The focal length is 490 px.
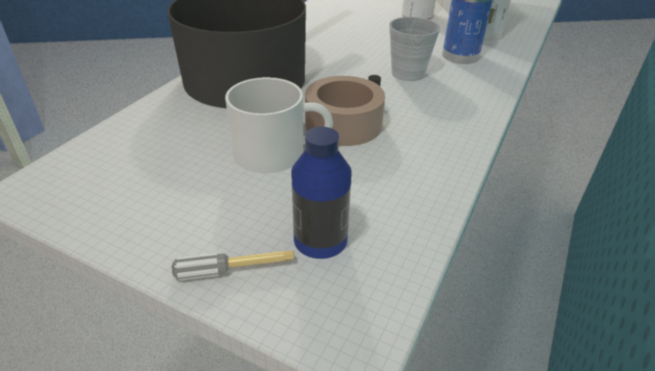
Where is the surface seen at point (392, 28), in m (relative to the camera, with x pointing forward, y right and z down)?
(0.746, 0.100, -0.240)

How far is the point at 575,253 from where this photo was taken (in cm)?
146.5

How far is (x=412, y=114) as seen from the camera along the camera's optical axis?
70.7 cm

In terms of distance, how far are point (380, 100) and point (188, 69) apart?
0.279m

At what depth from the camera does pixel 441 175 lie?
1.949 ft

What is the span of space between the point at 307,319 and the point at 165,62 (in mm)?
2569

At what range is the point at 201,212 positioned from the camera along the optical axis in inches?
20.97

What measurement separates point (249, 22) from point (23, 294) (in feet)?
3.830

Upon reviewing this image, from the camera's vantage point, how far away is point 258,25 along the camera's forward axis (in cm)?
82.3

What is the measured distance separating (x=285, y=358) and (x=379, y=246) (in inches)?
6.12

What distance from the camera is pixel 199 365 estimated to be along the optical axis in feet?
4.205

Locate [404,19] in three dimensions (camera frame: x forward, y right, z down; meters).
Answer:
(0.786, 0.124, -0.268)

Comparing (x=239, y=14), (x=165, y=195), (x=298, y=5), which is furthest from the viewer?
(x=239, y=14)

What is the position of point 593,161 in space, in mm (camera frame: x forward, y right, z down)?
(2037, 1116, -99)

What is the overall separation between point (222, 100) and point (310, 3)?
0.475 meters

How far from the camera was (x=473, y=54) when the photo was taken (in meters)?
0.833

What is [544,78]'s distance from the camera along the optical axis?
2.636 meters

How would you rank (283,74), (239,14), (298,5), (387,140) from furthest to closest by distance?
1. (239,14)
2. (298,5)
3. (283,74)
4. (387,140)

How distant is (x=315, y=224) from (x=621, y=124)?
4.353 feet

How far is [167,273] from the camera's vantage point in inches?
18.30

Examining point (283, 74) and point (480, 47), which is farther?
point (480, 47)

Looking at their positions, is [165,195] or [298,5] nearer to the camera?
[165,195]

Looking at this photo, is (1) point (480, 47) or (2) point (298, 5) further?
(1) point (480, 47)
